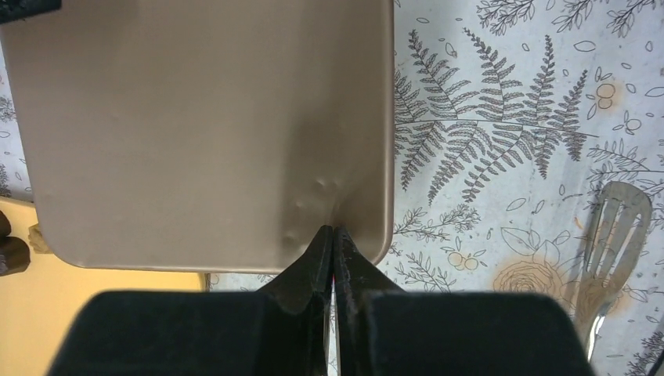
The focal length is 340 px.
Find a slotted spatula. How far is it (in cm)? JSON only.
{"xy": [616, 236], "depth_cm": 19.8}
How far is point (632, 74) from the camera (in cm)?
17.9
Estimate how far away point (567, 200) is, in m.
0.198
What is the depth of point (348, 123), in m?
0.141
